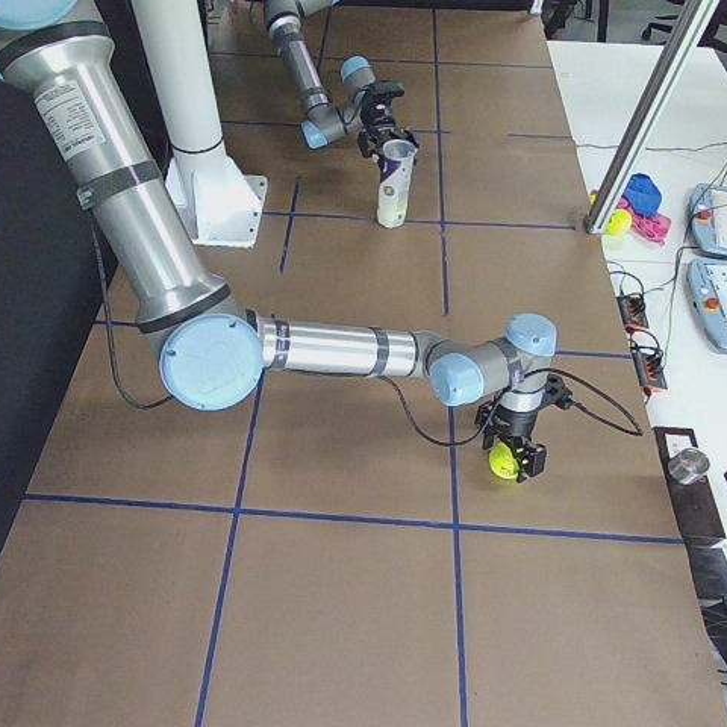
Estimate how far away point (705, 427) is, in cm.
123.4
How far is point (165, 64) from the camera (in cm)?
110.5
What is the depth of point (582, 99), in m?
1.985
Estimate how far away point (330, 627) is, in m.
0.913
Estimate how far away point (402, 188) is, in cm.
135.4
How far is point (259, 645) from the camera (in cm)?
89.7
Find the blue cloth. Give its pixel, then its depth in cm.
(641, 191), 167.9 cm
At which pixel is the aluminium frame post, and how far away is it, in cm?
(685, 34), 102.9 cm
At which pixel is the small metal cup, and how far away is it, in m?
(686, 465), 1.083 m
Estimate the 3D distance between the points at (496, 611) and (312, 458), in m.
0.415
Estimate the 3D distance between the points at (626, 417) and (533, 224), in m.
0.575
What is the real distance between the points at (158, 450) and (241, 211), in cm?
66.0
